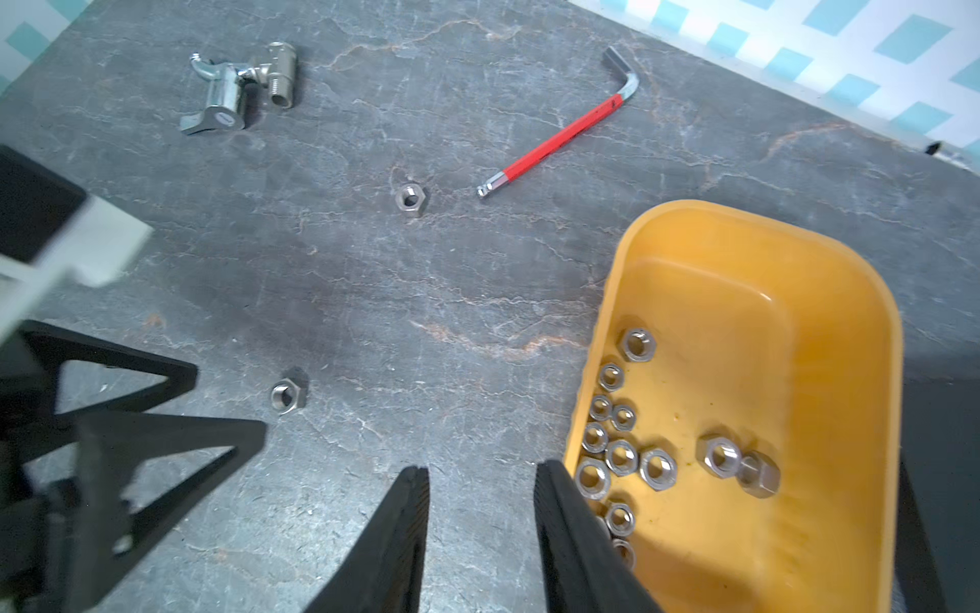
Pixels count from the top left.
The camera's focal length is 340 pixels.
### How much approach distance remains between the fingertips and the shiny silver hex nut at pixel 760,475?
9.0cm.

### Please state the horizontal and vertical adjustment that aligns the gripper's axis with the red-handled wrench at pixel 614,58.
12.0cm to the right; 13.4cm up.

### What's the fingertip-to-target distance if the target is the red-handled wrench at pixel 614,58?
36.7cm.

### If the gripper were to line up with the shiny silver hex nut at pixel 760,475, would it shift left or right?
Right.

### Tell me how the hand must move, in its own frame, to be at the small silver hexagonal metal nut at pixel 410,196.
6.7cm to the left; 2.9cm up; 24.5cm forward.

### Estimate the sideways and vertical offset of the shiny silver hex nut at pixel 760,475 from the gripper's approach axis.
17.8cm to the right; 10.5cm down.

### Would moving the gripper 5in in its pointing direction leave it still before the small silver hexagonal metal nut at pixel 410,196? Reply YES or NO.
YES.

